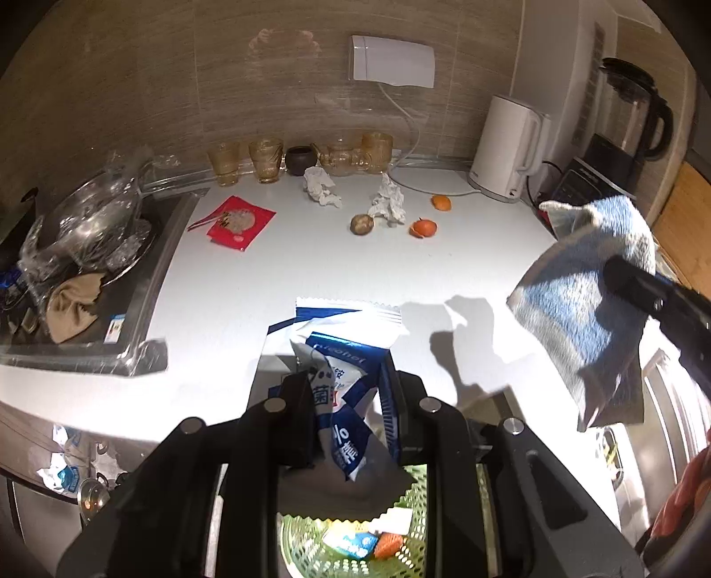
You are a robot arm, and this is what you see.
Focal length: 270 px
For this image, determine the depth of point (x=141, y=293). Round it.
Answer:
31 centimeters from the camera.
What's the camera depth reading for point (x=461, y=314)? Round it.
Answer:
32 centimeters or so.
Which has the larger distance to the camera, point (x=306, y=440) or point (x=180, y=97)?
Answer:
Probably point (x=180, y=97).
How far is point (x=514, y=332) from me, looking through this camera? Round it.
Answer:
Roughly 30 centimeters.
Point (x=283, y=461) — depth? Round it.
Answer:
Maybe 6 centimeters.
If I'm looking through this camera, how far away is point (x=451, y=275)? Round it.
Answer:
Its depth is about 37 centimeters.
